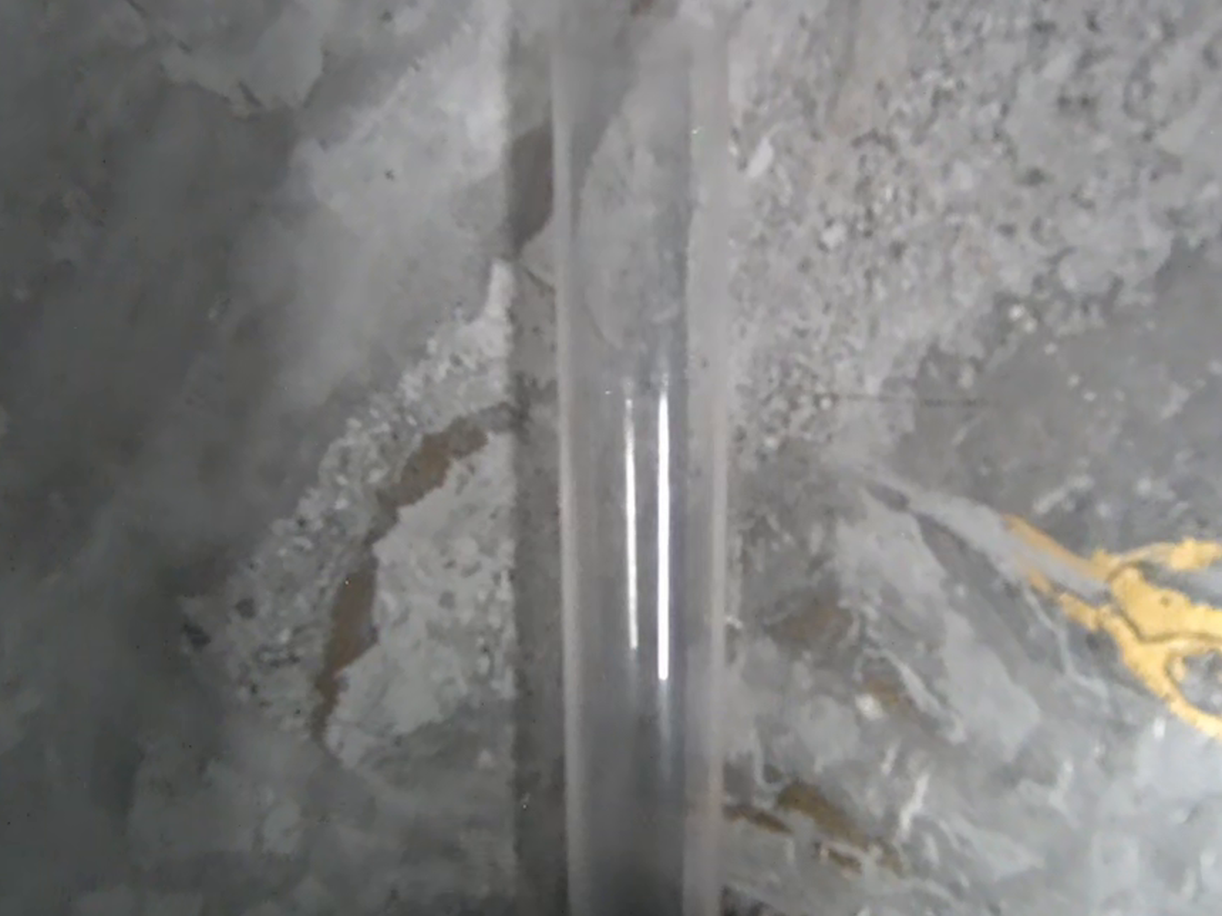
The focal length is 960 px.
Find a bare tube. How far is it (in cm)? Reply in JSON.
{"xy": [639, 84], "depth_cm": 8.0}
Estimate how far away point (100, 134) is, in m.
0.088
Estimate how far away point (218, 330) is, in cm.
8.9
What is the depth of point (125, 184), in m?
0.089
